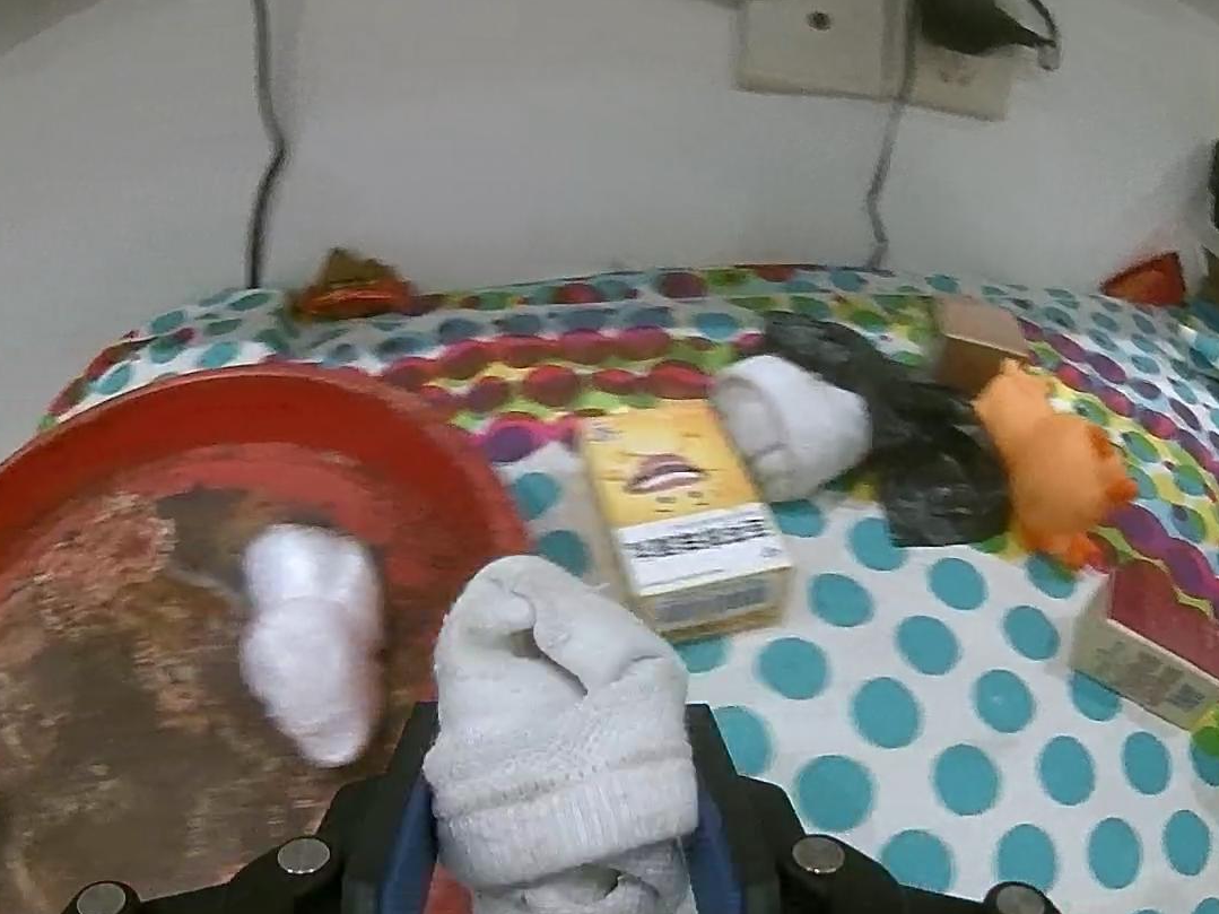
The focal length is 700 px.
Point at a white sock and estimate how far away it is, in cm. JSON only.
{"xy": [800, 428], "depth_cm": 23.0}
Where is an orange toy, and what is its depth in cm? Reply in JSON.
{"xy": [1063, 464], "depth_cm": 20.8}
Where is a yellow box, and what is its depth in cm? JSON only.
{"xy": [693, 536], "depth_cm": 21.3}
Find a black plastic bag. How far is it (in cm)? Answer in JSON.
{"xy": [938, 469], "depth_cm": 24.6}
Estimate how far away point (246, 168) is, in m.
0.328
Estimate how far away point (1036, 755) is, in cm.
18.0
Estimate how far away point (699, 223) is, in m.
0.369
